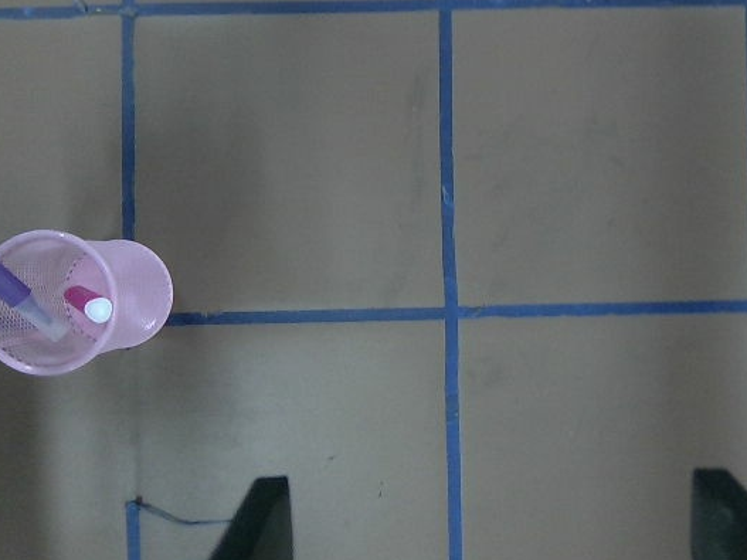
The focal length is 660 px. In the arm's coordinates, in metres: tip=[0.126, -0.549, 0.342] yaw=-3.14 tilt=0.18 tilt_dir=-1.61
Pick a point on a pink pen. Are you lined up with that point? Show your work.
Pink pen: pixel (92, 312)
Where the gripper would land: (452, 354)
Error right in the image ≈ -0.214 m
Error up in the image ≈ 0.039 m
Image right, in the arm's axes = (cos(yaw), sin(yaw)) = (cos(-3.14), sin(-3.14)) = (-1.000, -0.002)
Image up, in the arm's axes = (-sin(yaw), cos(yaw)) = (0.002, -1.000)
Move = error right · image right + error up · image up = -0.214 · (-1.000, -0.002) + 0.039 · (0.002, -1.000) = (0.214, -0.039) m
New position = tip + move = (0.126, -0.549) + (0.214, -0.039) = (0.340, -0.588) m
Distance to move = √(0.214² + (-0.039)²) = 0.218 m
Lined up (within 0.02 m)? 0.218 ≥ 0.02, so no
